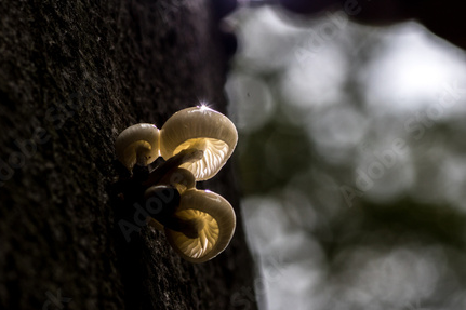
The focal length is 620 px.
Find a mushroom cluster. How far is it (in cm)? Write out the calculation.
Location: (180, 177)
Edge pixels: (170, 118), (202, 261)
Span in the image = √((202 - 170)² + (261 - 118)²) = 147 px
Physical span ≈ 6.2 cm
Depth = focal length × physical span / span in the image = 620 × 6.2 / 147 = 26.1 cm
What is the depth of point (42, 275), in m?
0.21
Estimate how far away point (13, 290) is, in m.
0.20
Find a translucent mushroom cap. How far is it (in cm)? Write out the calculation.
Location: (199, 138)
Edge pixels: (163, 125), (233, 151)
Span in the image = √((233 - 163)² + (151 - 125)²) = 75 px
Physical span ≈ 3.1 cm
Depth = focal length × physical span / span in the image = 620 × 3.1 / 75 = 25.6 cm
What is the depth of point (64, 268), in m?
0.22
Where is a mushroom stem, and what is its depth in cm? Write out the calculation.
Location: (173, 164)
Edge pixels: (144, 184), (201, 150)
Span in the image = √((201 - 144)² + (184 - 150)²) = 66 px
Physical span ≈ 2.8 cm
Depth = focal length × physical span / span in the image = 620 × 2.8 / 66 = 26.3 cm
